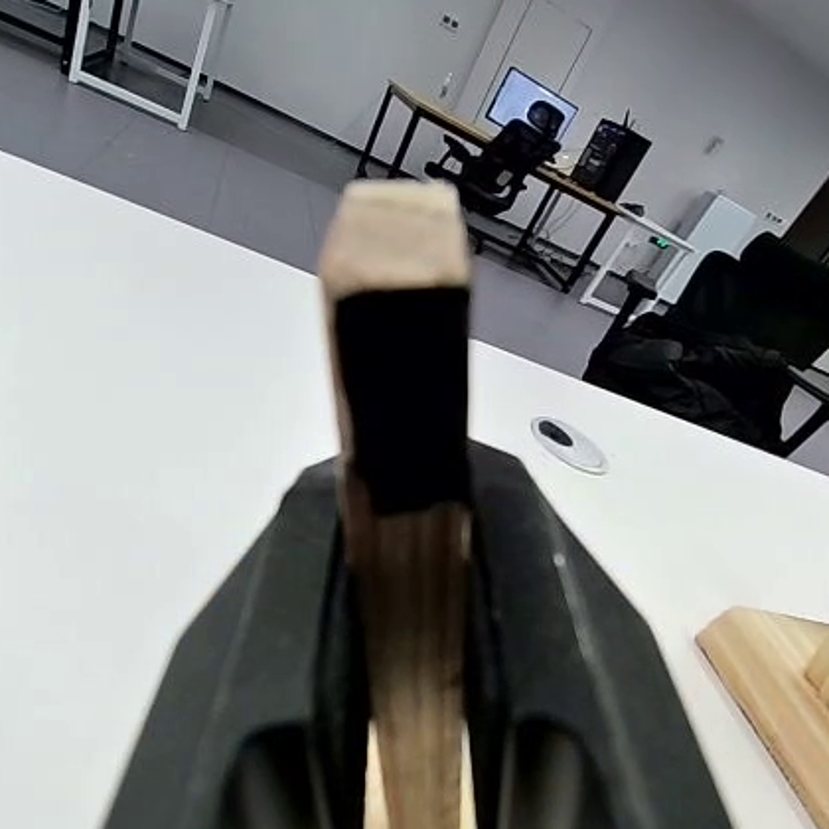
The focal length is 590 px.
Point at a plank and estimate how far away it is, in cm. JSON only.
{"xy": [417, 630], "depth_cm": 7.0}
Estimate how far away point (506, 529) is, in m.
0.067
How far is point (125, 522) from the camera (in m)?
0.233
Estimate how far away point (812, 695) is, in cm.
26.8
